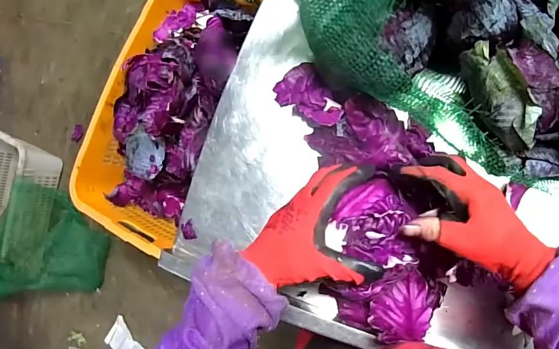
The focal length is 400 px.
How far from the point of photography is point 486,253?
318 millimetres

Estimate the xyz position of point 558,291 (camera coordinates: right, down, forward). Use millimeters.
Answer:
(229, 95, 266)

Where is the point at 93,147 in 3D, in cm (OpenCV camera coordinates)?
(-43.0, -6.9, 85.7)

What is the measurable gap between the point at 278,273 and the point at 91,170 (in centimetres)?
68.2

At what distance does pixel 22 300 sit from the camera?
4.584ft

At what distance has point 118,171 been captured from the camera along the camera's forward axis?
3.116ft

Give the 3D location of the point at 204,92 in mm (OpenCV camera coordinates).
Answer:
(-159, -170, 820)

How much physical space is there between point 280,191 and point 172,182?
0.448 meters

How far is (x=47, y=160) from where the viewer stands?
1.360 m

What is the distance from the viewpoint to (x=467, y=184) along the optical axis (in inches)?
13.48

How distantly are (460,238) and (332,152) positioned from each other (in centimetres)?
19.6

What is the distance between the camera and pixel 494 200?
332 mm

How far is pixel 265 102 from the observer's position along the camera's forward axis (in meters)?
0.538

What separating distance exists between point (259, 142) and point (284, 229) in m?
0.183

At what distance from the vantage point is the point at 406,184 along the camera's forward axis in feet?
1.359

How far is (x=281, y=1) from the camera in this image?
0.542 m
